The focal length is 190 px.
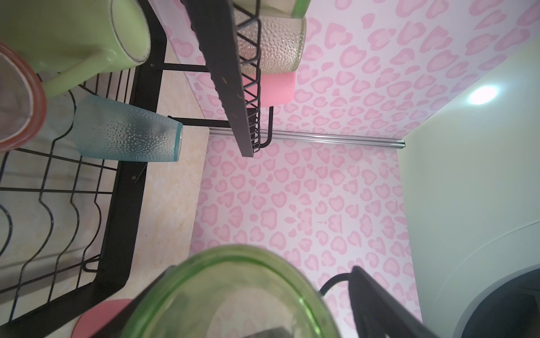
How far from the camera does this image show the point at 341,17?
459 mm

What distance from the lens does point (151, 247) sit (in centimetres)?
47.1

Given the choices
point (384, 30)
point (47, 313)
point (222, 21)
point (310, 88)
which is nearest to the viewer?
point (222, 21)

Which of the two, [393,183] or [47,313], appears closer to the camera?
[47,313]

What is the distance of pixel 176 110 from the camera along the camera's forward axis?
552 mm

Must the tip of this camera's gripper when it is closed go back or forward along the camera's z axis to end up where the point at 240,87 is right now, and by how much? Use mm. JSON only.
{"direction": "forward", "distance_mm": 25}

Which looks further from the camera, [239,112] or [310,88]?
[310,88]

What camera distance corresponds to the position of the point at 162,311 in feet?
0.238

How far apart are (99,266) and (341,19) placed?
0.682m

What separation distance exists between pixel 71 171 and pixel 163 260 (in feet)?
1.226

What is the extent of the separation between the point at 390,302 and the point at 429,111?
3.119 ft

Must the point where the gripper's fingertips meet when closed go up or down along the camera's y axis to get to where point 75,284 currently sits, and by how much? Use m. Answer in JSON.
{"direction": "down", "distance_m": 0.103}

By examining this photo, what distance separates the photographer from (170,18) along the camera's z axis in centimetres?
47.3

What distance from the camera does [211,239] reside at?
0.810 meters

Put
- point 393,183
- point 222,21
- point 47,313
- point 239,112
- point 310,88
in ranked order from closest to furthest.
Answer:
1. point 222,21
2. point 239,112
3. point 47,313
4. point 310,88
5. point 393,183

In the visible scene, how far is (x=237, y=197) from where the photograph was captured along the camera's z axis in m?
0.864

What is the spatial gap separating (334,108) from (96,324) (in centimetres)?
84.6

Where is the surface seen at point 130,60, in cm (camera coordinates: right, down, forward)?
(-13.1, -10.1, 18.7)

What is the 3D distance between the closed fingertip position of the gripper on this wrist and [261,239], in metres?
0.759

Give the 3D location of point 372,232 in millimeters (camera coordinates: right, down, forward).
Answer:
(488, 263, 838)

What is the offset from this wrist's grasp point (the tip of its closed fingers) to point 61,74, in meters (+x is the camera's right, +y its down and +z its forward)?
(-0.174, -0.128, 0.069)

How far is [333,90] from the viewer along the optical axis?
2.213 feet

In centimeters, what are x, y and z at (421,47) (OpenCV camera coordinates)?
(43.8, -31.3, 51.9)

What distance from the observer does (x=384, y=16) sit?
17.91 inches

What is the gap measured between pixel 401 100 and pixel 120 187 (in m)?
0.890

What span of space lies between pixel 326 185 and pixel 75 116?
33.81 inches
